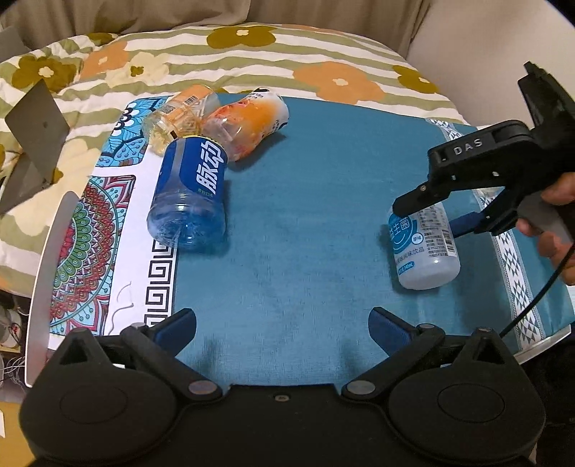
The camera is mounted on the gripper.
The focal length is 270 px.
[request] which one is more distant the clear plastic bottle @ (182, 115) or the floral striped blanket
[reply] The floral striped blanket.
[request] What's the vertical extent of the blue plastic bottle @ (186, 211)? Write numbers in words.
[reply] Six centimetres.
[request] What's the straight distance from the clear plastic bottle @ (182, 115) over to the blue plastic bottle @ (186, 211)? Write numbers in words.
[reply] Twelve centimetres.
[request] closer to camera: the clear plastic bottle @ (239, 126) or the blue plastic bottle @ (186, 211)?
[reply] The blue plastic bottle.
